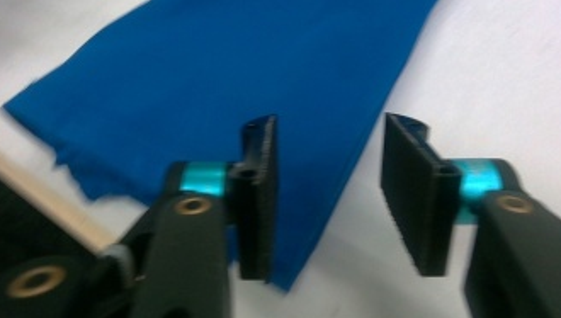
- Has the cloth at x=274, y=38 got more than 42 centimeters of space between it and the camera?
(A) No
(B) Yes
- A
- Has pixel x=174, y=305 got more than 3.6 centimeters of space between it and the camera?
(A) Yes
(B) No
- A
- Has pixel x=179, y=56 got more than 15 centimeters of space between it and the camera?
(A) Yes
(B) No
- A
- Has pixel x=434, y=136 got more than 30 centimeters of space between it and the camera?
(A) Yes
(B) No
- B
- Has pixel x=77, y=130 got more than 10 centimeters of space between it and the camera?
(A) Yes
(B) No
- A
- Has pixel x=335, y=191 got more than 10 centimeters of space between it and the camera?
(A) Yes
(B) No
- A
